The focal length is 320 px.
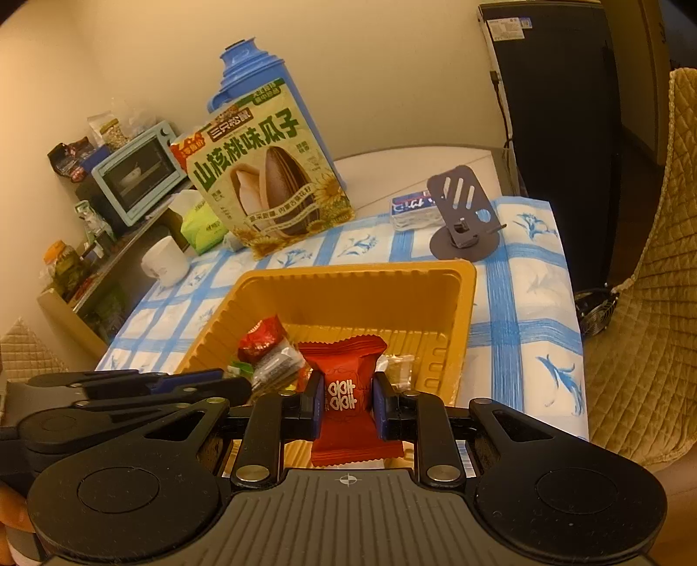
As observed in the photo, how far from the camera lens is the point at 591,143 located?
0.530m

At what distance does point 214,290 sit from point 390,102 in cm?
82.4

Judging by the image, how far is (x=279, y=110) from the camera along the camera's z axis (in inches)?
15.08

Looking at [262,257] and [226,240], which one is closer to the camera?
[262,257]

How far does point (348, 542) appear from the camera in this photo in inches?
1.60

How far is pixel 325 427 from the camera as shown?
13.3 centimetres

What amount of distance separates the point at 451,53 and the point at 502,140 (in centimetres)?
33.6

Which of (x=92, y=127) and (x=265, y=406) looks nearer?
(x=265, y=406)

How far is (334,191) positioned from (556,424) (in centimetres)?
42.6

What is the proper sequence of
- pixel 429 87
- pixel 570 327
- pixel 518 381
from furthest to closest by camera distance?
1. pixel 429 87
2. pixel 570 327
3. pixel 518 381

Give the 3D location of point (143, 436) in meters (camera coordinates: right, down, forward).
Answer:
(-0.049, 0.033, 0.062)

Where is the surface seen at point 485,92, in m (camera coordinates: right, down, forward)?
(0.429, -0.652, 0.803)

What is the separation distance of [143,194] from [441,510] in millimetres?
1433

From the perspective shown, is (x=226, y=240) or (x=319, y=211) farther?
(x=226, y=240)

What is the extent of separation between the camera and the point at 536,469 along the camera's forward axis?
5.3 cm

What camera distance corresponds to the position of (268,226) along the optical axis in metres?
0.500

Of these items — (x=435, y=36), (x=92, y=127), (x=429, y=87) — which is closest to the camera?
(x=435, y=36)

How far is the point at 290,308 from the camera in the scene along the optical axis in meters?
0.373

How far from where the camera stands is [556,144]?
0.577 meters

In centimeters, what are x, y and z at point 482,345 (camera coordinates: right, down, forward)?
(11.9, 4.0, 27.1)

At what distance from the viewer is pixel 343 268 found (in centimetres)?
31.5

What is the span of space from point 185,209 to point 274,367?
0.522 metres

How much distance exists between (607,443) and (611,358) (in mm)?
175
